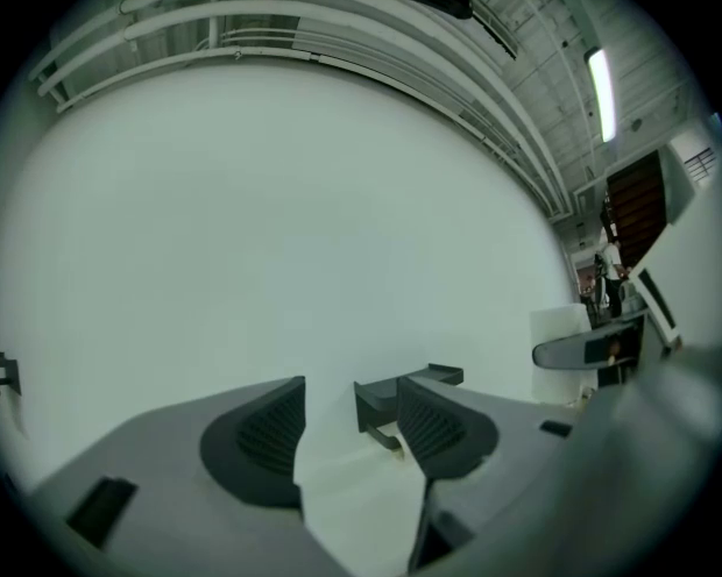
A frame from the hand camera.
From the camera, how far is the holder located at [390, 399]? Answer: 20.6 cm
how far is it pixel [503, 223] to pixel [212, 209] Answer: 115.5 cm
